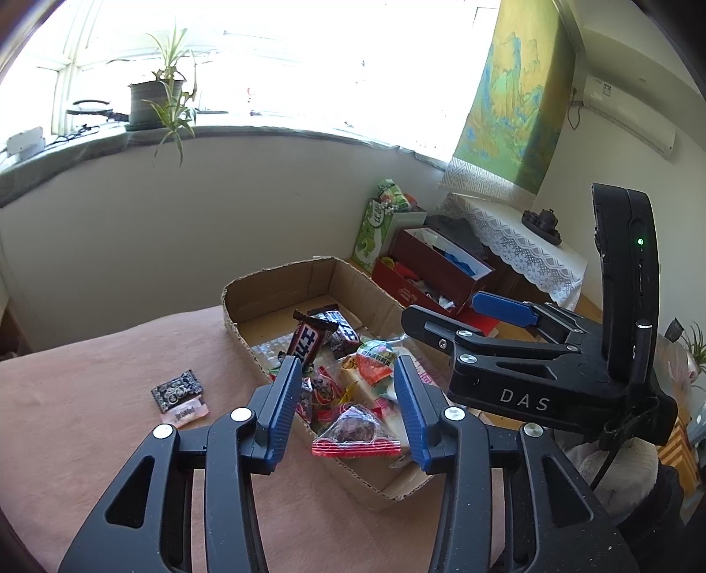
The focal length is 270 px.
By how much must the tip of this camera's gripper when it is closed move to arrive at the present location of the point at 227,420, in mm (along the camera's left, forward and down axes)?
(38, -57, 6)

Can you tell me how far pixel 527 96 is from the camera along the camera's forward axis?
0.931m

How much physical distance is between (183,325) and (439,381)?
0.296 metres

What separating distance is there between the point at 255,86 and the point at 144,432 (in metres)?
1.427

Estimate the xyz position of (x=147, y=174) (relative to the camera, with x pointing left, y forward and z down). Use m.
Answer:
(0.437, 0.430, -0.260)

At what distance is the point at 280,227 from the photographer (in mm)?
750

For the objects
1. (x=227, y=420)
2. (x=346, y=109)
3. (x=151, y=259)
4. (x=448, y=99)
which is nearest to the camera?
(x=227, y=420)

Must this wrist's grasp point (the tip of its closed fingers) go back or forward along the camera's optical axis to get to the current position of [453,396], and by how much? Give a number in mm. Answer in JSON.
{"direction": "back", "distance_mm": 31}

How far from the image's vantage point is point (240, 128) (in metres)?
0.507

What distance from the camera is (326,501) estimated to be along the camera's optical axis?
17.6 cm

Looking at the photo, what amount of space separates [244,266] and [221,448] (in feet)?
2.465

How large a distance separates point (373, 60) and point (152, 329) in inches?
69.79

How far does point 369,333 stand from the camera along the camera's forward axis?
34.7 centimetres

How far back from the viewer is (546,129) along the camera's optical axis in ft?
4.040

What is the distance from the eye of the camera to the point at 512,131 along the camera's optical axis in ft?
3.437

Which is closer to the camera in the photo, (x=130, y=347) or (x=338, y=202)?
(x=130, y=347)

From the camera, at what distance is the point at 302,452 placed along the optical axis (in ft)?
0.688

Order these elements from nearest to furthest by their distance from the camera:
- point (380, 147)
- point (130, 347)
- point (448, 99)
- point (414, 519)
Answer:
point (414, 519), point (130, 347), point (380, 147), point (448, 99)

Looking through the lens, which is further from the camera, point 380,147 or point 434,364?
point 380,147

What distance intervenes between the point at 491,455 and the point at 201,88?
1.444 metres

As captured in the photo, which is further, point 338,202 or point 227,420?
point 338,202

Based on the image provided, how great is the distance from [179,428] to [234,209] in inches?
22.40

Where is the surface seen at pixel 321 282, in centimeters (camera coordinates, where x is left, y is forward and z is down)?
(3.6, 37.1, -1.4)

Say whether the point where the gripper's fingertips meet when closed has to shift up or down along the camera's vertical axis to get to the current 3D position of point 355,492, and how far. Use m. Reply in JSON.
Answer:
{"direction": "down", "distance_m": 0.119}

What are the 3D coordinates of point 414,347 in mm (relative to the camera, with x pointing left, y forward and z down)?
(-70, 275, 58)

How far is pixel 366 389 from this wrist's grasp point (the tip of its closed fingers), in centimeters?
12.2

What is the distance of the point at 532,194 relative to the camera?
1.657 m
